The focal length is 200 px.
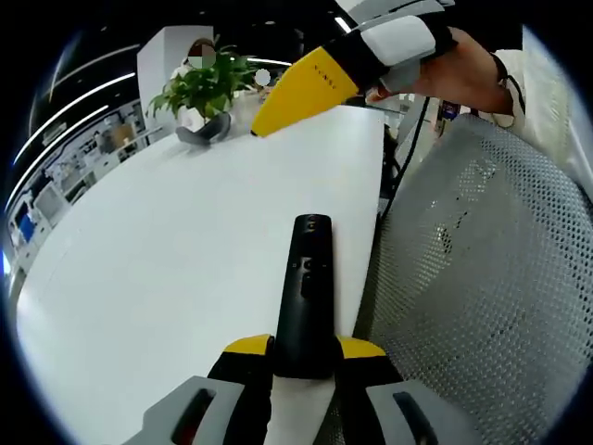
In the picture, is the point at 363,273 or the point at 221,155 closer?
the point at 363,273

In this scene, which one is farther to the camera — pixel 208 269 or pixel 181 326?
pixel 208 269

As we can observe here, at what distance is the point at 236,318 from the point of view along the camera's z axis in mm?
137

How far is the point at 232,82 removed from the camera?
0.417 m

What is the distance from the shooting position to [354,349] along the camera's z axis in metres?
0.084

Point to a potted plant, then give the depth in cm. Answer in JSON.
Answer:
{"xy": [205, 88], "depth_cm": 39.2}

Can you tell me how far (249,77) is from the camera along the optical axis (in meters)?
0.453

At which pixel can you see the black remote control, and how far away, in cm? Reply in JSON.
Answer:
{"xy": [306, 295], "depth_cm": 12.5}

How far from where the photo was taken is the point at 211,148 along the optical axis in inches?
17.49

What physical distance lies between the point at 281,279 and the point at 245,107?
56.1cm

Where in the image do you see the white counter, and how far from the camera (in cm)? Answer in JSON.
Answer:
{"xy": [157, 269], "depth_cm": 16.7}

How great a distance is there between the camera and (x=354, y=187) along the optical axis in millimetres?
272

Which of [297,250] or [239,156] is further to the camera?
[239,156]

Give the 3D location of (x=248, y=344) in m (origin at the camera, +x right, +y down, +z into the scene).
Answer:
(-0.030, 0.055, 0.088)

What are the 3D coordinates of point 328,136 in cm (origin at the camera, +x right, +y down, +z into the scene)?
(5.7, -26.9, 46.8)

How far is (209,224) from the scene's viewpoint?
21.7 cm

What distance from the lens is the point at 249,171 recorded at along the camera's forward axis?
318mm

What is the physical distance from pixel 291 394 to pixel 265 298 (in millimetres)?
79

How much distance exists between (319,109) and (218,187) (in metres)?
0.254

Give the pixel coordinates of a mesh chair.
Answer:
(473, 297)

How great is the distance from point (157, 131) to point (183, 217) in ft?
9.980
